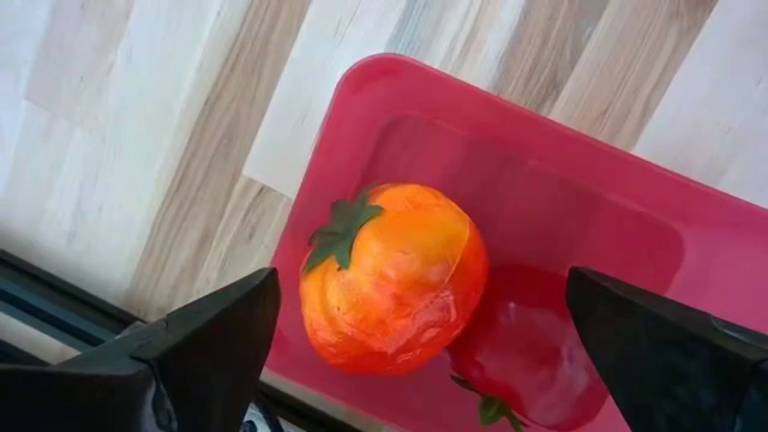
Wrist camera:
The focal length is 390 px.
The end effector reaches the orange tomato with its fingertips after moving 10 millimeters left, 15 millimeters down and 13 millimeters forward.
